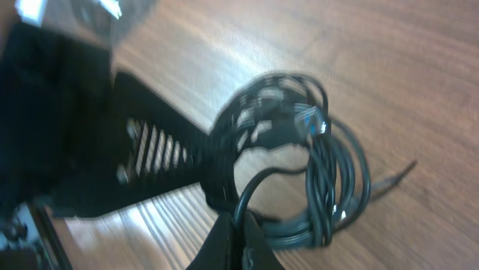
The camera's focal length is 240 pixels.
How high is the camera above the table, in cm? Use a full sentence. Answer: The camera is 27.0 centimetres above the table.
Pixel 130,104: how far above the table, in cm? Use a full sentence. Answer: Measured up from the table, pixel 130,104 is at 19.6 centimetres.
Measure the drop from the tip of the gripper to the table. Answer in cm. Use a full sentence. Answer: The tool tip's height over the table is 17.5 centimetres.
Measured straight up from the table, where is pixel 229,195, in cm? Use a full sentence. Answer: Pixel 229,195 is 13.3 centimetres above the table.
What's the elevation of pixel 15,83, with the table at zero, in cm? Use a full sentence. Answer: Measured up from the table, pixel 15,83 is at 23.3 centimetres.
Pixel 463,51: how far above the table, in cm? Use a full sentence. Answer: Pixel 463,51 is 0.0 centimetres above the table.
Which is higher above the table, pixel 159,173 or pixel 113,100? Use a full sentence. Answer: The one that's higher is pixel 113,100.
